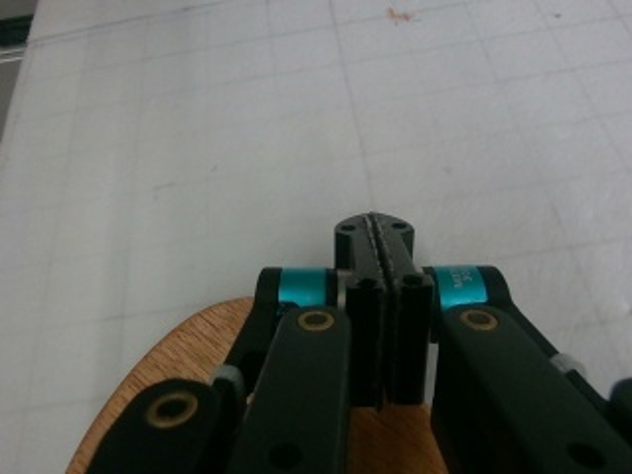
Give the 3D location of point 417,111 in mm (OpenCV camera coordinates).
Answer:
(32, -39, 134)

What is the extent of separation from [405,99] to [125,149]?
0.303ft

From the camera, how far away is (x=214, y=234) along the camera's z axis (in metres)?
0.123

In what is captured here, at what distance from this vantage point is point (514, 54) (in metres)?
0.140

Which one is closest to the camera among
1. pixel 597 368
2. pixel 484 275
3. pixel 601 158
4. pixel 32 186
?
pixel 484 275

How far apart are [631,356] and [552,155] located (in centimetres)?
5.7

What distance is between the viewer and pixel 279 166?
13.0cm

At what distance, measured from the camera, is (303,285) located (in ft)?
0.245

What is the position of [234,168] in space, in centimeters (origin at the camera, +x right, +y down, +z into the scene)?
(-2.5, -2.1, 13.2)

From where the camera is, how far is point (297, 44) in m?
0.154

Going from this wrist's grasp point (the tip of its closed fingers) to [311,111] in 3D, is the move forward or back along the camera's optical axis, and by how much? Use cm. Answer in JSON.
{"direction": "forward", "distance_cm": 2.6}

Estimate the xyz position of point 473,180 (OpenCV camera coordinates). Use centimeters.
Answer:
(4.4, -1.6, 12.0)

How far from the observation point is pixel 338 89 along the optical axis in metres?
0.142

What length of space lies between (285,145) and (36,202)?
8.0 centimetres

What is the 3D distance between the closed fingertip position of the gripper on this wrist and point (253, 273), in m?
0.028

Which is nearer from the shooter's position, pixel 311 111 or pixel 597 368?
pixel 597 368

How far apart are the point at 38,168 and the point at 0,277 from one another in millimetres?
38

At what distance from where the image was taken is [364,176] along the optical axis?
125 mm

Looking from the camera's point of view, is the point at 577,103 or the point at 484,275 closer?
the point at 484,275

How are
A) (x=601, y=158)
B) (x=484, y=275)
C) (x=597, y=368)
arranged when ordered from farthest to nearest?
1. (x=601, y=158)
2. (x=597, y=368)
3. (x=484, y=275)

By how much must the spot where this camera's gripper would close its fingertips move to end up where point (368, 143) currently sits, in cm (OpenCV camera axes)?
(0.5, -3.5, 1.8)

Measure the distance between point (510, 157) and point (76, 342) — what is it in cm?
13.0

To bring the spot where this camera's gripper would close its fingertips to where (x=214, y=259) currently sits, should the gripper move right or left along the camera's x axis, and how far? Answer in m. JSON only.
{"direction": "left", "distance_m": 0.039}

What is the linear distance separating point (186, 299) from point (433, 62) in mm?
109

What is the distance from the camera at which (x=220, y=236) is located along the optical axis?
0.122 meters

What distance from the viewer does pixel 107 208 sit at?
13.1 centimetres
